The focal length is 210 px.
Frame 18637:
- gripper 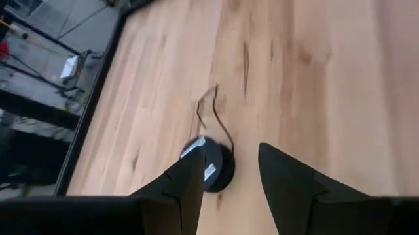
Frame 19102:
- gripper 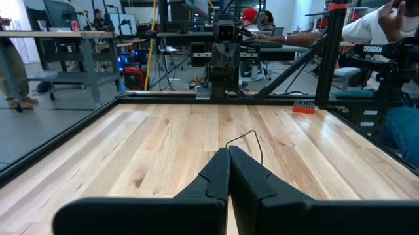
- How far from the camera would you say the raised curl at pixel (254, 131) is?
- 0.548 metres
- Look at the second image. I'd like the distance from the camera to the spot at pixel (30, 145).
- 1.960 metres
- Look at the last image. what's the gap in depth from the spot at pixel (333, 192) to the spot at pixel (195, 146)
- 0.135 metres
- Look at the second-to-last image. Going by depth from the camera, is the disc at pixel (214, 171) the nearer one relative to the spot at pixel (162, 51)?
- yes
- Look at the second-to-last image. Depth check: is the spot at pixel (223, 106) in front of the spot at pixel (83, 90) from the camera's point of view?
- yes
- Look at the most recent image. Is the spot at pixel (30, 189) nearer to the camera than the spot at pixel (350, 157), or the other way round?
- the spot at pixel (30, 189)
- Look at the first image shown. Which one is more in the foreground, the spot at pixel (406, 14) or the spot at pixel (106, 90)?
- the spot at pixel (406, 14)
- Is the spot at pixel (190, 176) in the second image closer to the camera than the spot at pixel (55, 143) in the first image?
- yes
